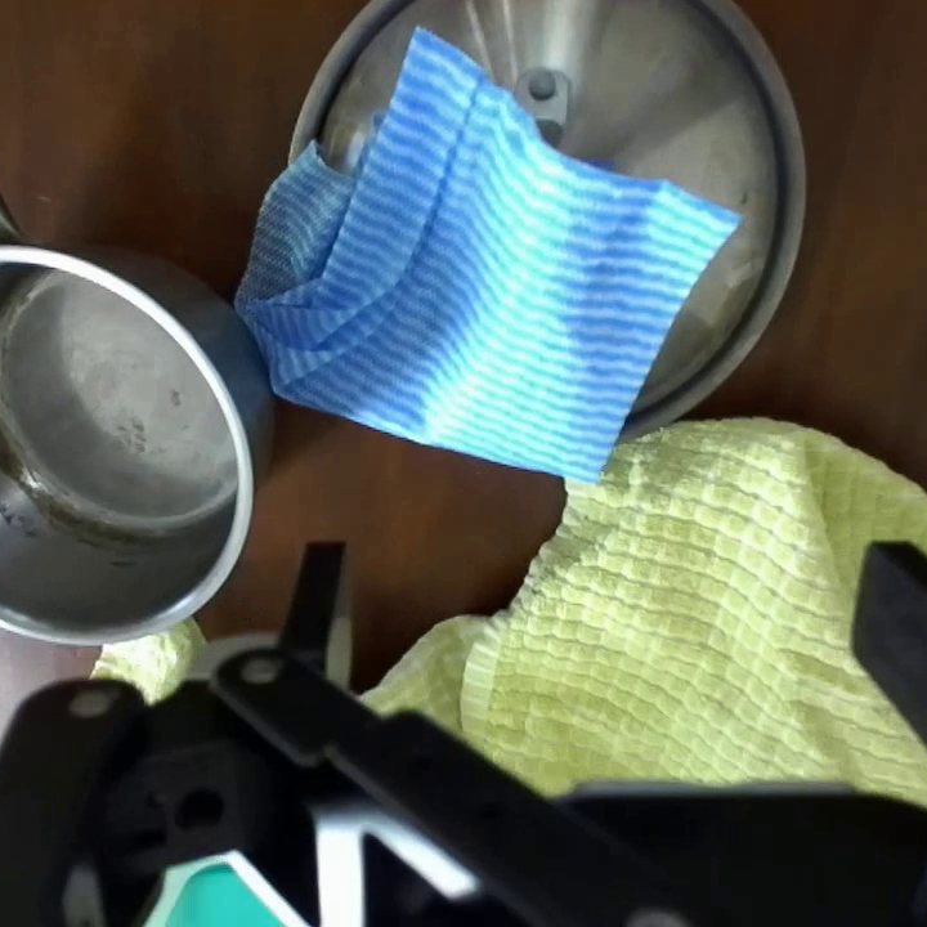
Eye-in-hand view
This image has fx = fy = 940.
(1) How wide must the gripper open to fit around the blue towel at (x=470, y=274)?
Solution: 15.5 cm
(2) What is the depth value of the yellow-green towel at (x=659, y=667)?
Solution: 38.1 cm
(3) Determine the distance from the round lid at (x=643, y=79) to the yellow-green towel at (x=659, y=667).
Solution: 22.6 cm
